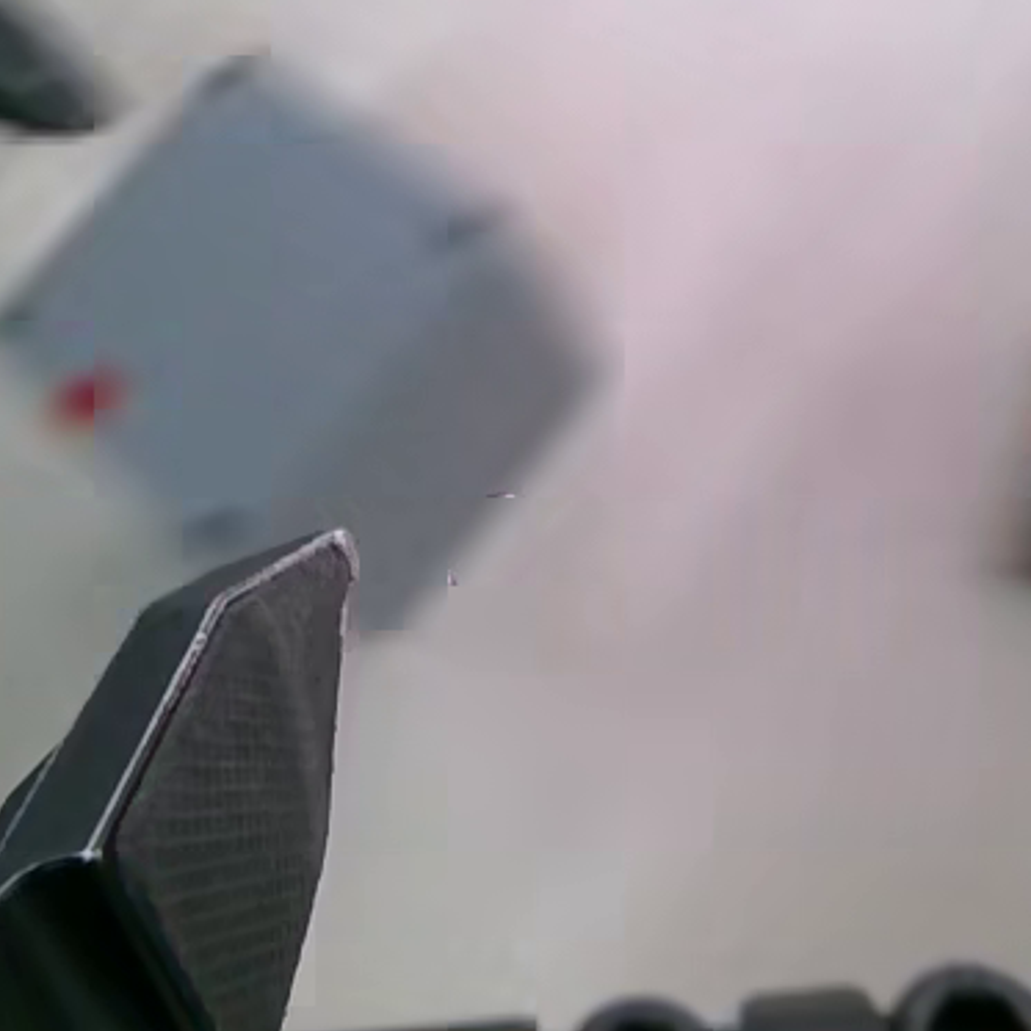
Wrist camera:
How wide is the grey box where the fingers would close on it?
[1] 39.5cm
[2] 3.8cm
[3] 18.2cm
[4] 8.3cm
[4] 8.3cm
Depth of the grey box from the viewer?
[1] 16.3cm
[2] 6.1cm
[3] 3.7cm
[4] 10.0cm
[1] 16.3cm
